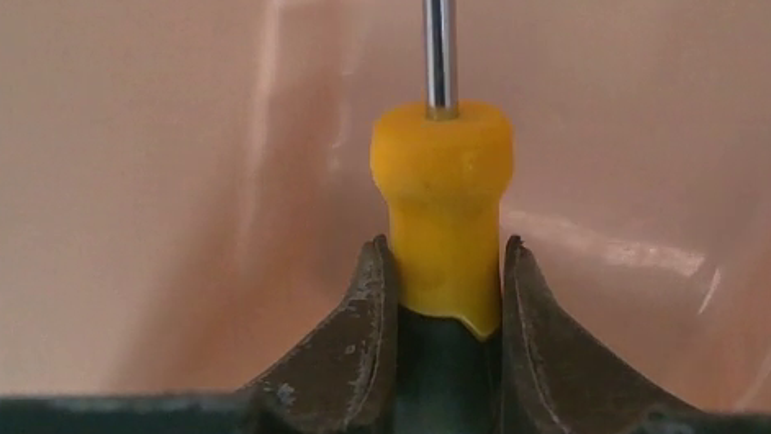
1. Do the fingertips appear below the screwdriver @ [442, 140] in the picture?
Yes.
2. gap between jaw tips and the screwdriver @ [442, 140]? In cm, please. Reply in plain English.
4.2 cm, roughly.
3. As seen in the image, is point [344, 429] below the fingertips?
Yes.
